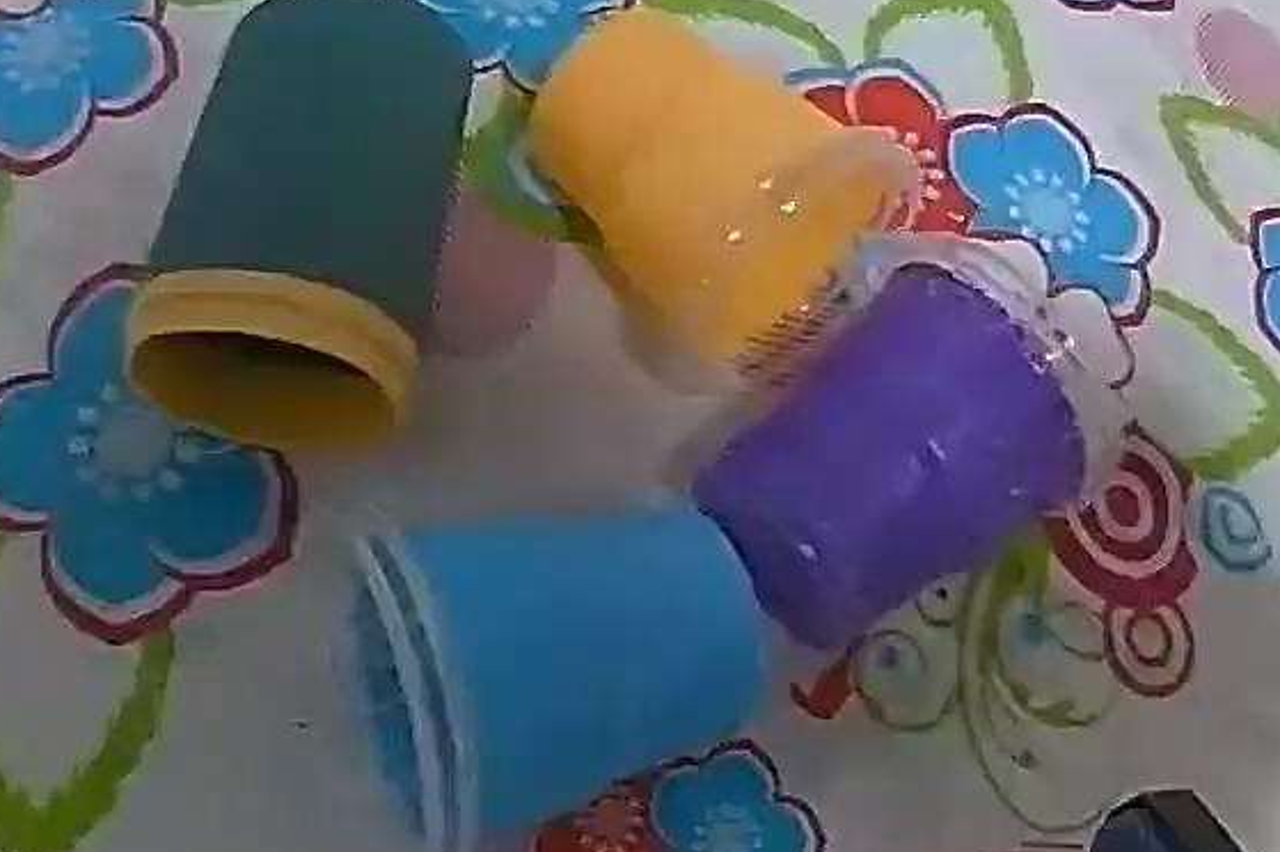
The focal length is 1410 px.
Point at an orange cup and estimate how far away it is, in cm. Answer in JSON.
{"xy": [727, 209], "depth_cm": 30.9}
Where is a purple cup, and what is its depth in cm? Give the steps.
Location: (930, 436)
Edges: (821, 347), (971, 566)
Span in pixels = √((971 − 821)² + (566 − 347)²) = 265 px
Physical span ≈ 6.0 cm
Distance from the camera = focal length × physical span / span in pixels = 1410 × 6.0 / 265 = 31.9 cm
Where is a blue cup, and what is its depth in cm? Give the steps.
Location: (562, 653)
Edges: (490, 522), (615, 783)
Span in pixels = √((615 − 490)² + (783 − 522)²) = 289 px
Physical span ≈ 5.6 cm
Distance from the camera = focal length × physical span / span in pixels = 1410 × 5.6 / 289 = 27.3 cm
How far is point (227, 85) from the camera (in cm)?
33.0
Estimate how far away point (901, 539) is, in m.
0.292
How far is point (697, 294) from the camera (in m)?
0.314
